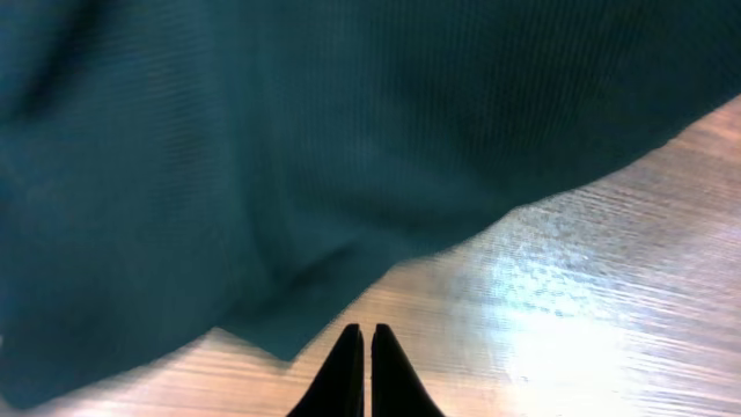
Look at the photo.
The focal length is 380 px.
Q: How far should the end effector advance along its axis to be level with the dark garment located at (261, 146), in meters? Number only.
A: 0.045
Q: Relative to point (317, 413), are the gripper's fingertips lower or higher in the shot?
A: higher
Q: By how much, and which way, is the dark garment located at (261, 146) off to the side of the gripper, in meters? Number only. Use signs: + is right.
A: -0.034
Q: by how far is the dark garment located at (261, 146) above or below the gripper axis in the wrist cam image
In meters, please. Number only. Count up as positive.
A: +0.038
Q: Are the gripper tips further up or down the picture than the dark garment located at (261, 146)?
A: down
